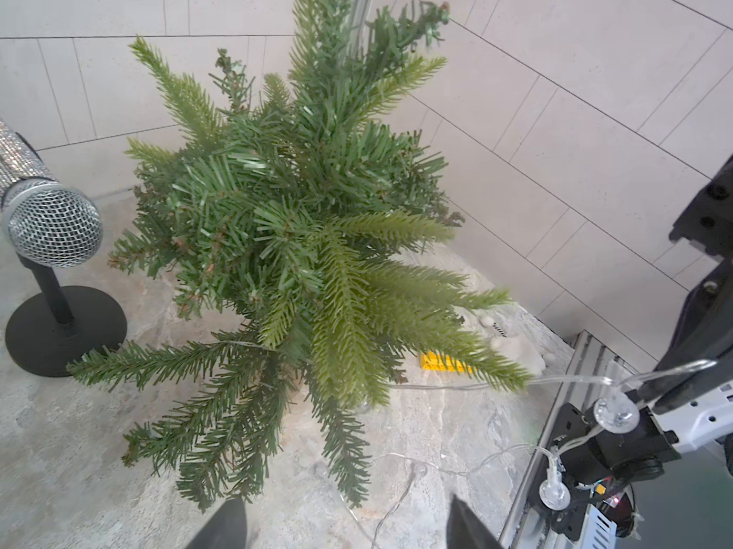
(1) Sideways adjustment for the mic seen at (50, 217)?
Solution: 17.9 cm left
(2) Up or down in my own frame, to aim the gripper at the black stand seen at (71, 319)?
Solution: down
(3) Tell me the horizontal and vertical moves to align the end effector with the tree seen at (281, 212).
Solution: 3.8 cm left, 4.3 cm up
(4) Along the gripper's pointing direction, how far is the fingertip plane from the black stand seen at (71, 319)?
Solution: 29.2 cm
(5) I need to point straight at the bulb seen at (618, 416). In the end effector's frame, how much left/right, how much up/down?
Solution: 30.9 cm right, 19.6 cm down
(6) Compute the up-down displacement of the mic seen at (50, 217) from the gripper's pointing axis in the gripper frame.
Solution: 3.8 cm up
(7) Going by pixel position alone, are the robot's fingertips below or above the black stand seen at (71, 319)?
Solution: below
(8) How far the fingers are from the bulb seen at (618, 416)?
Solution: 44.0 cm
